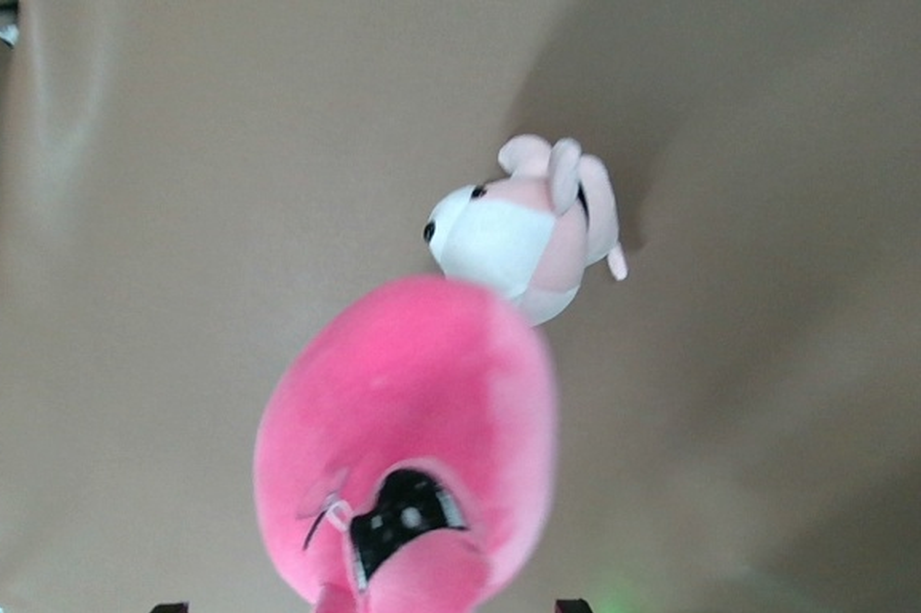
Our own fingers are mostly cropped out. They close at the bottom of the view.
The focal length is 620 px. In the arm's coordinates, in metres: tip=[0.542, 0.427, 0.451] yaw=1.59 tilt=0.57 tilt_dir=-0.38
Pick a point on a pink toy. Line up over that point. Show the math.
Pink toy: at (404, 454)
Spot straight below the gripper: (504, 207)
Offset right in the image ≈ -0.030 m
Offset up in the image ≈ -0.081 m
Image right, in the arm's axes = (cos(yaw), sin(yaw)) = (cos(1.59), sin(1.59)) = (-0.019, 1.000)
Image up, in the arm's axes = (-sin(yaw), cos(yaw)) = (-1.000, -0.019)
Move = offset right * image right + offset up * image up = -0.030 * (-0.019, 1.000) + (-0.081) * (-1.000, -0.019) = (0.082, -0.028) m
Target = tip + move = (0.542, 0.427) + (0.082, -0.028) = (0.624, 0.399) m
Distance to move = sqrt(0.082^2 + (-0.028)^2) = 0.087 m
Already lined up (within 0.02 m)? 0.087 >= 0.02, so no
